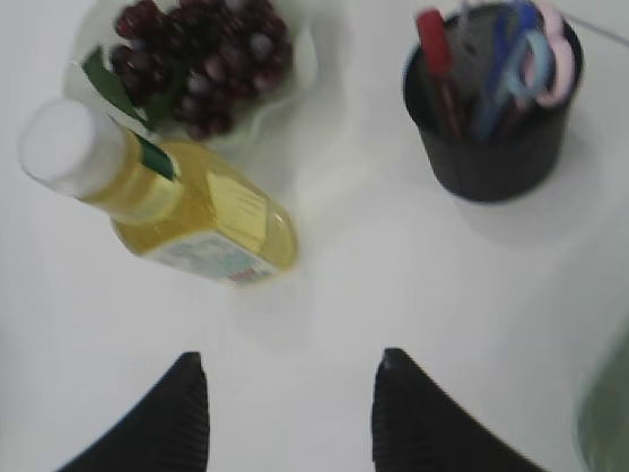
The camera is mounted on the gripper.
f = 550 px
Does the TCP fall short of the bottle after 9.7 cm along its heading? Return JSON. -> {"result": true}
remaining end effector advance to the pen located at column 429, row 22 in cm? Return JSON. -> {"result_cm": 18.9}
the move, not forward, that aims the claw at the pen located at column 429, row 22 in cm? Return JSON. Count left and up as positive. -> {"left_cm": -7.2, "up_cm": 6.2}
